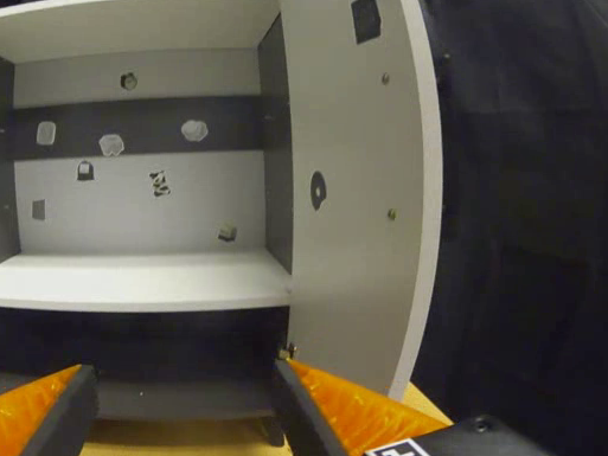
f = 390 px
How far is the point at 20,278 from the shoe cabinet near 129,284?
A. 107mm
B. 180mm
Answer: B
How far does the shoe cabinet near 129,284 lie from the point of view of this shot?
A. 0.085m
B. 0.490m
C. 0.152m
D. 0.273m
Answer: B
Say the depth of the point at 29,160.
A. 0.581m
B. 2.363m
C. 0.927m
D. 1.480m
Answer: A
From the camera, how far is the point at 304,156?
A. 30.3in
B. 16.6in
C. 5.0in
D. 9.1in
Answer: B
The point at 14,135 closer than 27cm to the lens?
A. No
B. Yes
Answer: A
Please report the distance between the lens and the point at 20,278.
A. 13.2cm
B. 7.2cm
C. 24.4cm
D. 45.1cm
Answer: D
